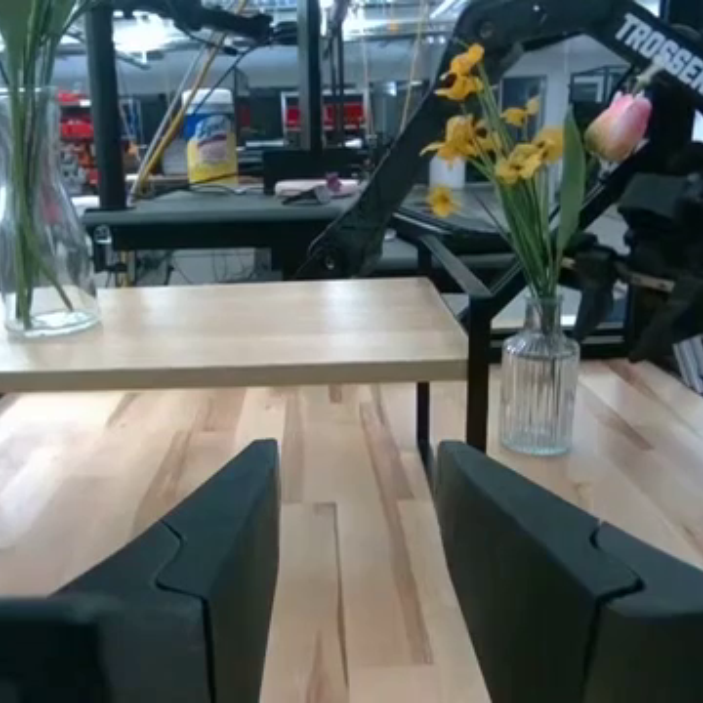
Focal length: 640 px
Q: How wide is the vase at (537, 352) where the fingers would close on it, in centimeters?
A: 6.1 cm
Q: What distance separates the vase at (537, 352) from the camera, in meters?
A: 0.521 m
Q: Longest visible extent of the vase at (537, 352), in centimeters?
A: 13.1 cm
